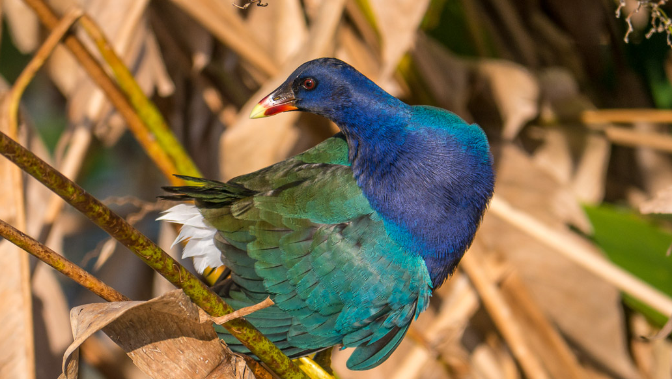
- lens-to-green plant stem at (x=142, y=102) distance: 63 cm
